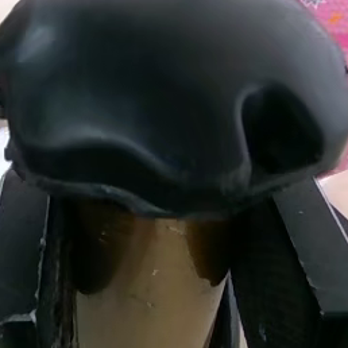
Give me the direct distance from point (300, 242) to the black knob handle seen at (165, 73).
1.1 in
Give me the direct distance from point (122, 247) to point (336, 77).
1.3 in
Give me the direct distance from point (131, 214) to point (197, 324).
1.1 in
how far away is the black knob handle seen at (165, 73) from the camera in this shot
2.2 in
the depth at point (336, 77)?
2.6 in
